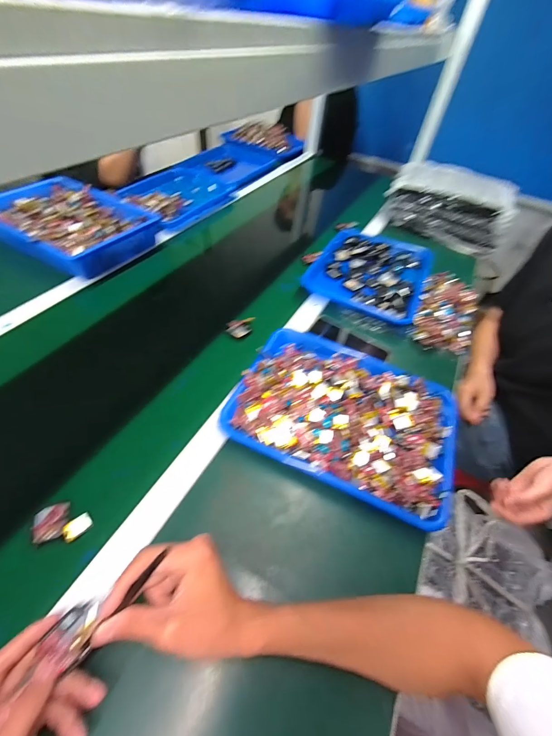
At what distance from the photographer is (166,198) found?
85.1 centimetres

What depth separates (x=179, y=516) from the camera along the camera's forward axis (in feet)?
1.314

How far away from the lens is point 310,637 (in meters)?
0.296

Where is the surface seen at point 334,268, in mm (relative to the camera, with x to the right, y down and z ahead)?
(135, -232, 742)

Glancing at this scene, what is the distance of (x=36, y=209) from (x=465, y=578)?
1.211 m

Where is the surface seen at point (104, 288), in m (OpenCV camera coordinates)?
(-0.391, -0.180, 0.726)

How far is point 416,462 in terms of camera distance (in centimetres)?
46.0

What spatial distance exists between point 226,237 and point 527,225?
131.5 cm

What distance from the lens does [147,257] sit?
78.2cm

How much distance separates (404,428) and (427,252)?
1.735 ft

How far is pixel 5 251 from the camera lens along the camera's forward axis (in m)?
0.756

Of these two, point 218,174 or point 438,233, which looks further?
point 218,174

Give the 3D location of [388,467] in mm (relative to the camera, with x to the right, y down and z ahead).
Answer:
(151, 134, 428)

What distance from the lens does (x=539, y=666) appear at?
256mm

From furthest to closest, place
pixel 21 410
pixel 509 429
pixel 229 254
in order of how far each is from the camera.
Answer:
pixel 229 254 → pixel 509 429 → pixel 21 410

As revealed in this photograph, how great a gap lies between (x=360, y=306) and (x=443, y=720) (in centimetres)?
72.5

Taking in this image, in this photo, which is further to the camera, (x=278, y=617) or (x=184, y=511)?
(x=184, y=511)

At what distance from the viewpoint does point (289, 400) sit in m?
0.471

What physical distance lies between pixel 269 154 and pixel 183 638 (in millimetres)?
1461

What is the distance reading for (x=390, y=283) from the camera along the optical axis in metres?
0.735

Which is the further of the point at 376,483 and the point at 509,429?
the point at 509,429

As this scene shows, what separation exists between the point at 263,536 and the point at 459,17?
1438mm

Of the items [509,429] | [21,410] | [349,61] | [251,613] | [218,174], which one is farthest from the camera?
[218,174]
